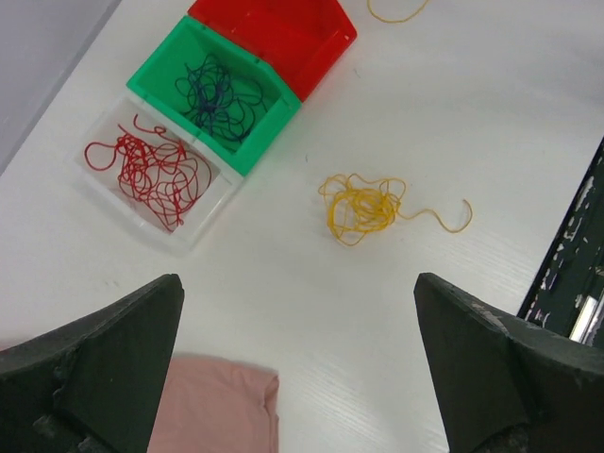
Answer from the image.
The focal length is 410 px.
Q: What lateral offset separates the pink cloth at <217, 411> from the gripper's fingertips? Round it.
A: Just about 10 cm left.
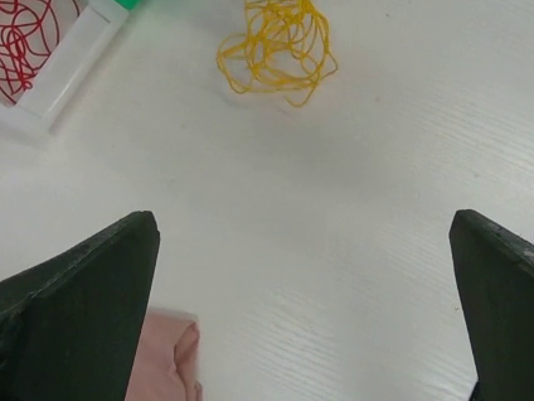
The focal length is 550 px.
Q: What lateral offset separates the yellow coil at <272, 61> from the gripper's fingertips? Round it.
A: Just about 3 cm left.
